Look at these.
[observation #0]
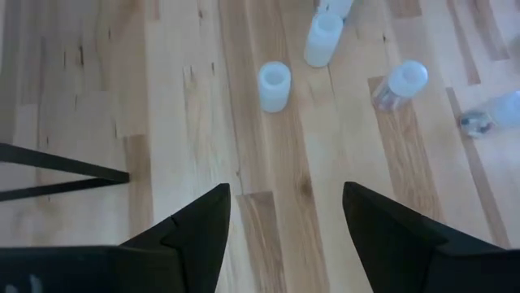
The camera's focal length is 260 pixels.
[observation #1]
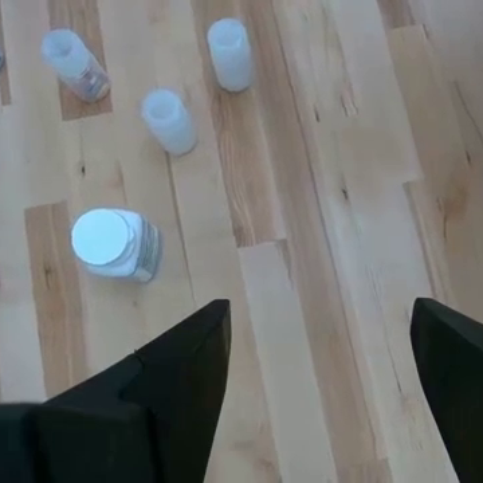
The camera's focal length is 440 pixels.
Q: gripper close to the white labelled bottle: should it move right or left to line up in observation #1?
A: left
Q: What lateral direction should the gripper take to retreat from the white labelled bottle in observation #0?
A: left
